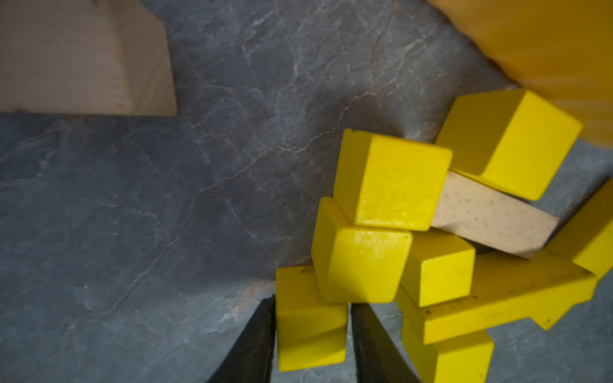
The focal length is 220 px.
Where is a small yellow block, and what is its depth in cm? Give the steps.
Pixel: (308, 331)
Edges: (276, 319), (347, 316)
Size in the image = sqrt((347 - 276)^2 + (319 - 316)^2) = 71 px
Actual size: about 2.7 cm
Distance from the camera = focal length * actual size / size in the image = 220 * 2.7 / 71 = 8.4 cm
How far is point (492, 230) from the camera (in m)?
0.105
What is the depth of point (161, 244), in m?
0.097
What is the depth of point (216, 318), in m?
0.113
